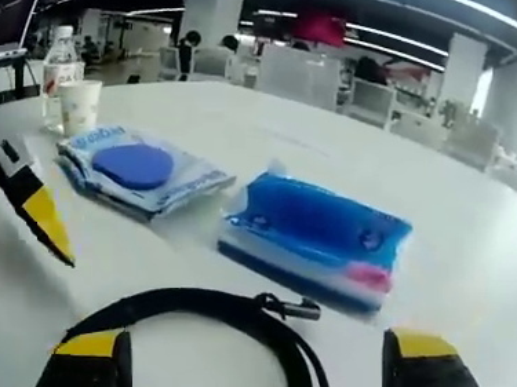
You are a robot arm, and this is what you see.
**Were the photo printed and hung upside down on a wall, which of the paper cup seen at x=79, y=97 or the blue tissue pack seen at x=317, y=241 would be seen nearer the floor?**
The paper cup

**If the blue tissue pack seen at x=317, y=241 is nudged a bit to the right in the camera view, does the horizontal gap between it and the bottle seen at x=64, y=68 shrink?**
No

**Does a push to the left in the image carry the blue tissue pack seen at x=317, y=241 toward or away from the paper cup seen at x=79, y=97?**
Toward

**Sorting items by how far they are from the camera, closest first, does the paper cup seen at x=79, y=97 come after the blue tissue pack seen at x=317, y=241?**
Yes

